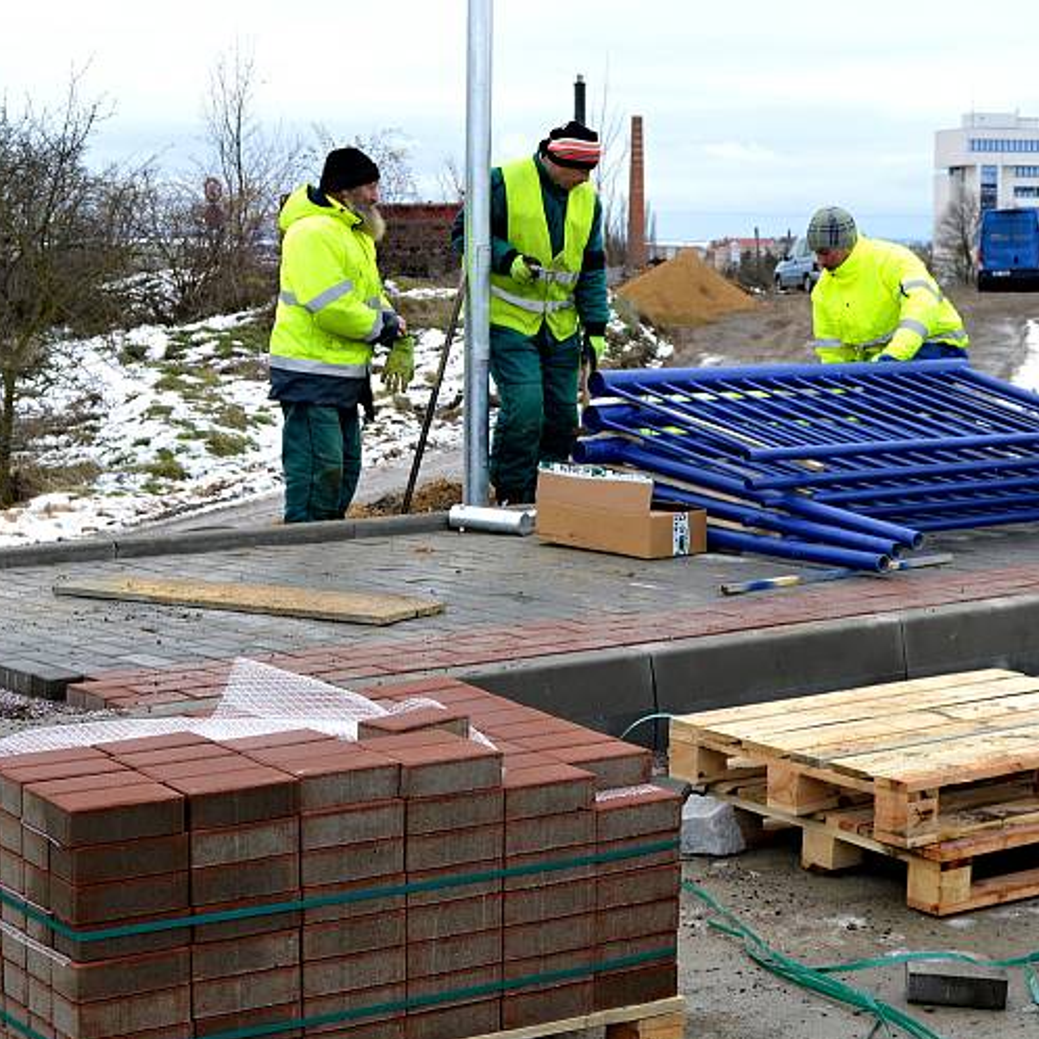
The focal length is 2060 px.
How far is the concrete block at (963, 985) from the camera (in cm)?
555.1
